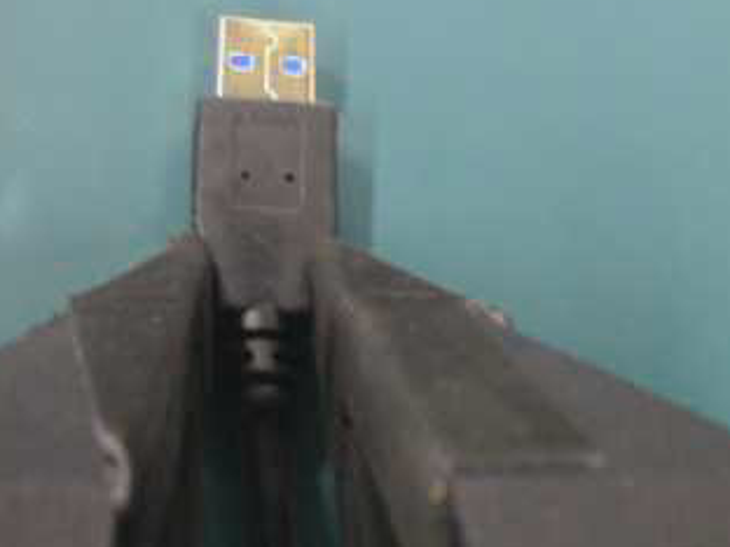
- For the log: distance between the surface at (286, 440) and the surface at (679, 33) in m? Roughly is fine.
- 0.06m
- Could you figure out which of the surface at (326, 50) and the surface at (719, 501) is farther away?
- the surface at (326, 50)
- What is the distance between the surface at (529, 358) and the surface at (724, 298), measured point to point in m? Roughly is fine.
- 0.07m
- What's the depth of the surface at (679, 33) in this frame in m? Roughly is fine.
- 0.18m
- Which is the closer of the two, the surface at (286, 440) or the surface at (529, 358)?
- the surface at (529, 358)
